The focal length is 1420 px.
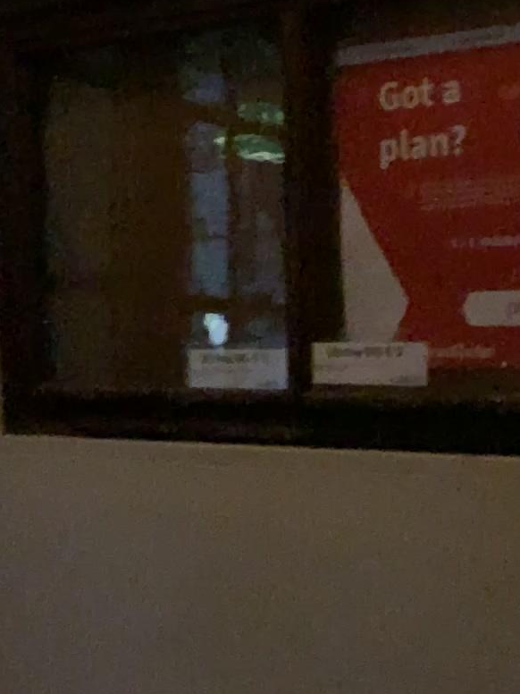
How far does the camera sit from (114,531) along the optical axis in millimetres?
3002

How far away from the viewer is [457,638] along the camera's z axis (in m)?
2.53

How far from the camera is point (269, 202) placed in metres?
2.84

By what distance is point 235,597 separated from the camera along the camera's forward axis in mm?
2823
